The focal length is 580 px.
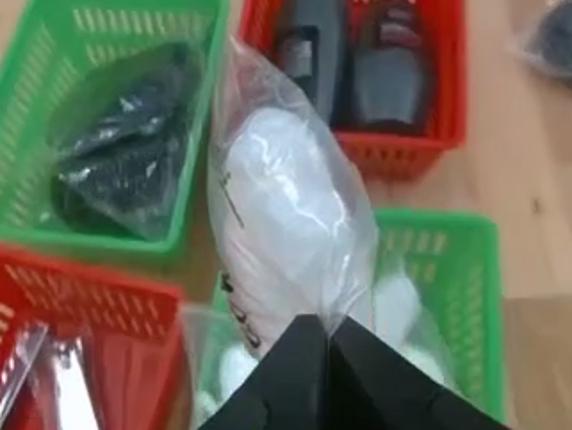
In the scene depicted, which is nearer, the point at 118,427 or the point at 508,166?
the point at 118,427

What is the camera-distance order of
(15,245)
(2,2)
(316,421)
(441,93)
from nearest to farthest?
(316,421)
(15,245)
(441,93)
(2,2)

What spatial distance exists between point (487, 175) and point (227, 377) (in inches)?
7.48

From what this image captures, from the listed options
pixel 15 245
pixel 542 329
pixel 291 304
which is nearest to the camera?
pixel 291 304

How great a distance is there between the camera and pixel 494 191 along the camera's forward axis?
0.313 meters

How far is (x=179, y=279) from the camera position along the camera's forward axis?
0.300 metres

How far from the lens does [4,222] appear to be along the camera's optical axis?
11.60 inches

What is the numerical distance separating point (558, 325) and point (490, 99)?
0.136 m

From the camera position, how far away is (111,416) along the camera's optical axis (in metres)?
0.268

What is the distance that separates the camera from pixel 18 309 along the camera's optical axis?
0.287 meters

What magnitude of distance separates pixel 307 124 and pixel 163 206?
14.2 cm

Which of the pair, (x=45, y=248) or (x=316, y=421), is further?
(x=45, y=248)

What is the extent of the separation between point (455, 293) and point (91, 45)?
0.827ft

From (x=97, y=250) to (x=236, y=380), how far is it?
0.091 m

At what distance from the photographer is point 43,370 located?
0.900 ft

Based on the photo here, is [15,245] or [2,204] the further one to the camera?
[2,204]

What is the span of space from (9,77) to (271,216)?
239 millimetres

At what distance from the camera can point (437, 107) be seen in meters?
0.298

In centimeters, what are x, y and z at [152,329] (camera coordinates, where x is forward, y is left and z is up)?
(26.8, 6.3, -5.4)

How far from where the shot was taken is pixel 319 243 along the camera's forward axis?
11.8 centimetres

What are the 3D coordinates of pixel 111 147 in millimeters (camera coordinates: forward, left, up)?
(270, 82, 31)

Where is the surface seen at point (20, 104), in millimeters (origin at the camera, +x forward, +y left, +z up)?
(308, 143, 59)

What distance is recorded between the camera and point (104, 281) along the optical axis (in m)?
0.241
